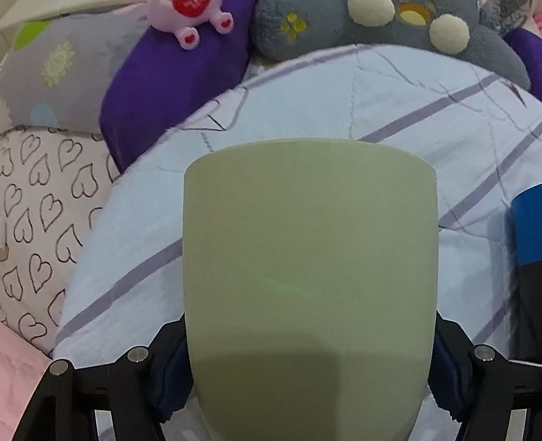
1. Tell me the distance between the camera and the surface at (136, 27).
Approximately 52.2 centimetres.
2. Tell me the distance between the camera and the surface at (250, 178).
Approximately 6.1 centimetres.
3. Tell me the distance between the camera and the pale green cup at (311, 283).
Approximately 5.8 centimetres.
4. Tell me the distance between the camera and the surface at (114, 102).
Approximately 34.4 centimetres.
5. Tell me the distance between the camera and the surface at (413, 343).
Approximately 6.6 centimetres.
